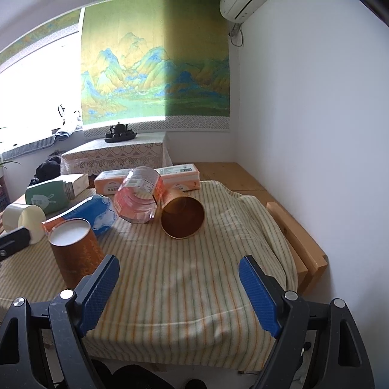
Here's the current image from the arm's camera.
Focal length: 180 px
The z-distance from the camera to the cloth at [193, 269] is 22.8 centimetres.
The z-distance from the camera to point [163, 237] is 30.2 centimetres.
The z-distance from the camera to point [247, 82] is 137.9 centimetres.
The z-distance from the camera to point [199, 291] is 20.1 centimetres.
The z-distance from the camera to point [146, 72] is 142.9 centimetres.
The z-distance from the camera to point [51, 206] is 33.1 centimetres.
